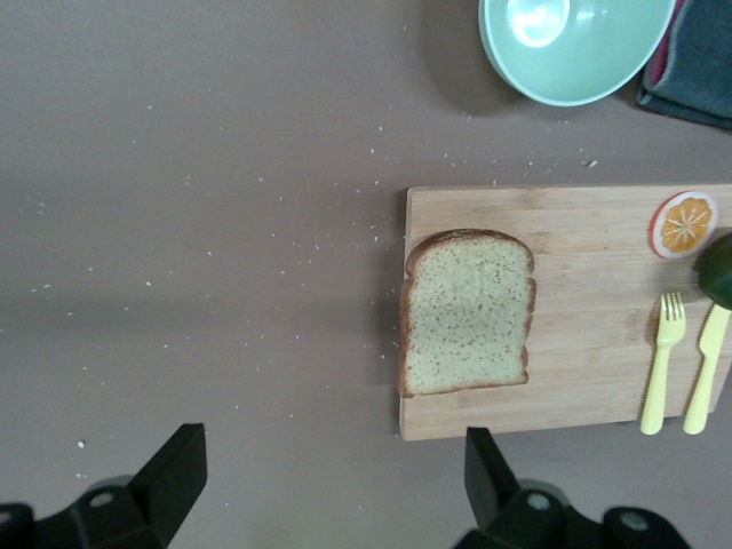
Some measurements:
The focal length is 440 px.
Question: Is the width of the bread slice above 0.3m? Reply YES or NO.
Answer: NO.

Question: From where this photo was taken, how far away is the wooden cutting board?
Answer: 0.378m.

